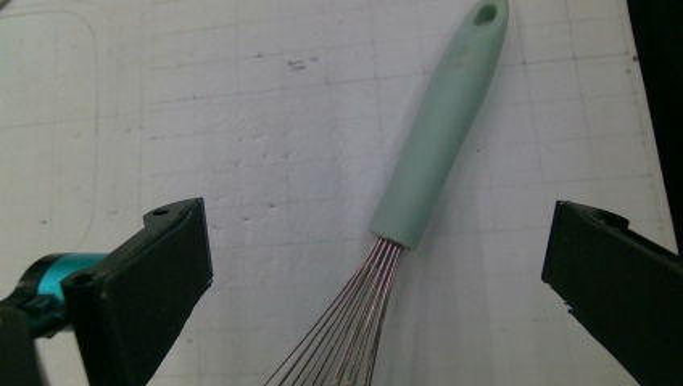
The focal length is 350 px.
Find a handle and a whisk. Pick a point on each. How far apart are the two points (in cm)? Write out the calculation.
Handle: pixel (461, 78), depth: about 15.2 cm
Whisk: pixel (331, 359), depth: about 16.3 cm
Difference across the image: about 14.1 cm
Depth difference = 16.3 - 15.2 = 1.1 cm
Distance = sqrt(difference across the image^2 + depth difference^2) = sqrt(14.1^2 + 1.1^2) = 14.1 cm
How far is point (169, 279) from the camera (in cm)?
7.3
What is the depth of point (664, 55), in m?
0.164
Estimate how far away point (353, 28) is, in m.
0.183
